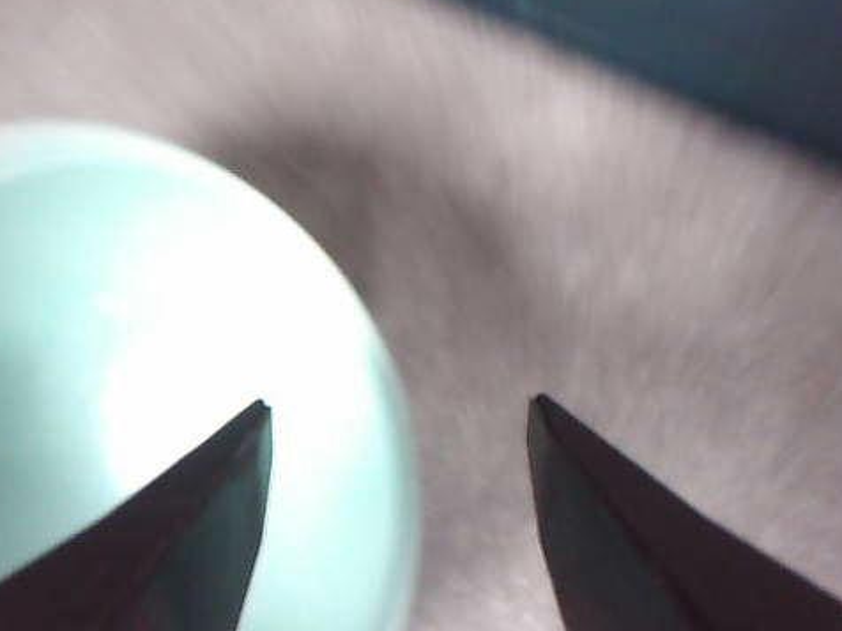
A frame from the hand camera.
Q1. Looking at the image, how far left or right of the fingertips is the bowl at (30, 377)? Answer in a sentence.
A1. I need to move sideways to line up with the bowl at (30, 377), and the move is 8.1 cm to the left.

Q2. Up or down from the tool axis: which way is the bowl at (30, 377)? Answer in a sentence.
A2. In the tool frame, the vertical direction toward the bowl at (30, 377) is down.

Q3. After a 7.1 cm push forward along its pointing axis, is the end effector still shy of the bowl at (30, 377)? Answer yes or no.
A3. no

